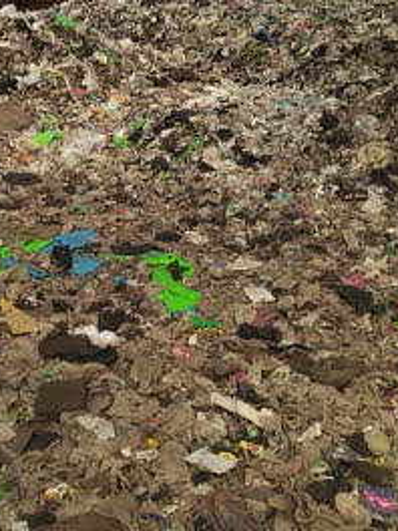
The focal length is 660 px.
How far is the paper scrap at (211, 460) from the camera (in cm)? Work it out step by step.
Opposite edges: (187, 454), (235, 467)
Real size ≈ 18.9 cm
Size in pixels = √((235 − 187)² + (467 − 454)²) = 50 px
Depth = focal length × real size ÷ size in pixels = 660 × 18.9 ÷ 50 = 249.5 cm
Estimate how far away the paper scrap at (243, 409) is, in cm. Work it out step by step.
Opposite edges: (209, 398), (279, 422)
Real size ≈ 30.7 cm
Size in pixels = √((279 − 209)² + (422 − 398)²) = 74 px
Depth = focal length × real size ÷ size in pixels = 660 × 30.7 ÷ 74 = 273.8 cm
